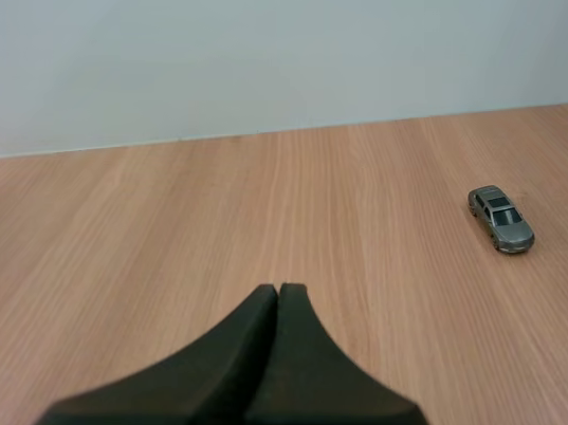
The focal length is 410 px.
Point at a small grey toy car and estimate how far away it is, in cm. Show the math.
Location: (512, 237)
Edge pixels: (487, 228), (515, 209)
Size in the image = sqrt((515 - 487)**2 + (228 - 209)**2) = 34 px
Physical size ~ 2.6 cm
Depth = focal length * physical size / size in the image = 410 * 2.6 / 34 = 31.4 cm
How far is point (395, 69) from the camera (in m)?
0.452
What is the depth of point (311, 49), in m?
0.436
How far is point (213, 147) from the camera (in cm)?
47.1
